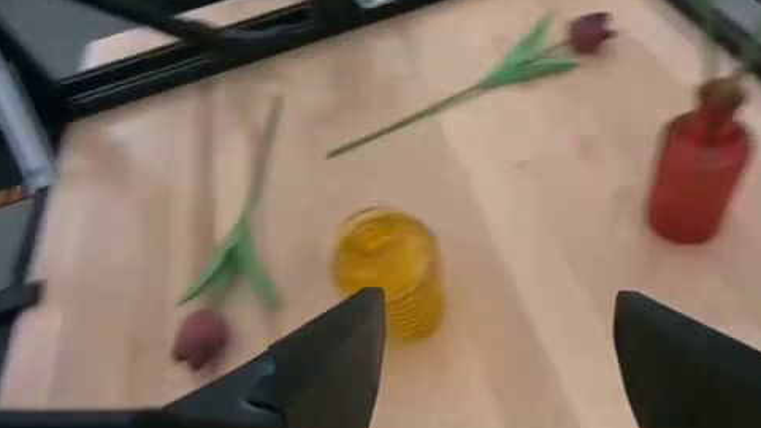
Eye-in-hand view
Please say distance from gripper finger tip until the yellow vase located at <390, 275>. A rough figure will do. 215mm
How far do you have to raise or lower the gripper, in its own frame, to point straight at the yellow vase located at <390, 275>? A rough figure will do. down: 88mm
